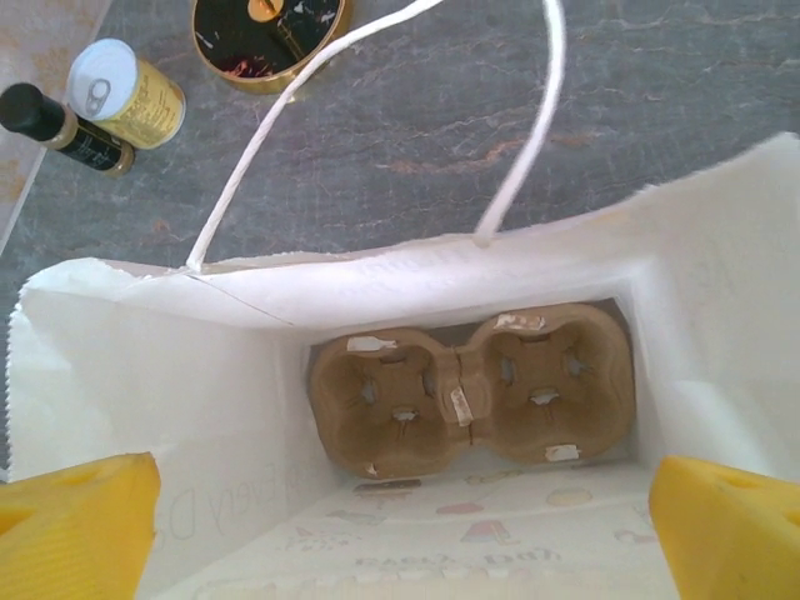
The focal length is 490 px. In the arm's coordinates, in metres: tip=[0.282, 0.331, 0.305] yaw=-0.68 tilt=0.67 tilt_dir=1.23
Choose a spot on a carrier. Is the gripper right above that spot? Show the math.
Carrier: at (469, 400)
Where the gripper would land: (499, 408)
Error right in the picture ≈ -0.018 m
Error up in the picture ≈ 0.006 m
Picture right, in the arm's axes = (cos(yaw), sin(yaw)) = (cos(-0.68), sin(-0.68)) = (0.778, -0.629)
Picture up, in the arm's axes = (-sin(yaw), cos(yaw)) = (0.629, 0.778)
Move = error right · picture right + error up · picture up = -0.018 · (0.778, -0.629) + 0.006 · (0.629, 0.778) = (-0.010, 0.016) m
New position = tip + move = (0.282, 0.331) + (-0.010, 0.016) = (0.272, 0.347) m
Distance to move = √((-0.010)² + 0.016²) = 0.019 m
Lined up (within 0.02 m)? 0.019 < 0.02, so yes
